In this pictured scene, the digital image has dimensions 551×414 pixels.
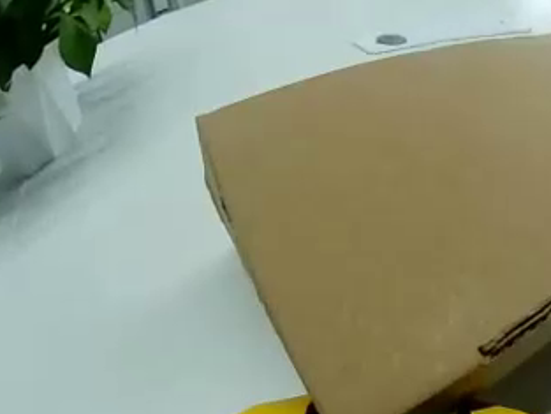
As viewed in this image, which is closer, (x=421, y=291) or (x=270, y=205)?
(x=421, y=291)

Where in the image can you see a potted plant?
(6, 36)

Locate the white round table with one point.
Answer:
(41, 300)

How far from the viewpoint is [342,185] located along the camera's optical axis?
12.0 cm

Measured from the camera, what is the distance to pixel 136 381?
0.188 metres

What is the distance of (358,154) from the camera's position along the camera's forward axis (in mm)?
129

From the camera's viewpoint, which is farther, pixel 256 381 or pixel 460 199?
pixel 256 381

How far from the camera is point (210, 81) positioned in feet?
1.420

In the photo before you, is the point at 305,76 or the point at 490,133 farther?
the point at 305,76

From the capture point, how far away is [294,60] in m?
0.427

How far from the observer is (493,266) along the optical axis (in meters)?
0.087

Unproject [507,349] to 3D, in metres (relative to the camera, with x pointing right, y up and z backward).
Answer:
(0.057, -0.037, -0.075)

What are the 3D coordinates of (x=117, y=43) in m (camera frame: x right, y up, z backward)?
(-0.392, 0.366, -0.746)

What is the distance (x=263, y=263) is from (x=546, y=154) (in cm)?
11.0

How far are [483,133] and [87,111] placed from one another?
1.715ft

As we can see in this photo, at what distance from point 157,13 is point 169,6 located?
0.114m

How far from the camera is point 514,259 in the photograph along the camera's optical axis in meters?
0.087

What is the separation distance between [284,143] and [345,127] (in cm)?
2.5

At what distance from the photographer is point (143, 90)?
0.471 metres
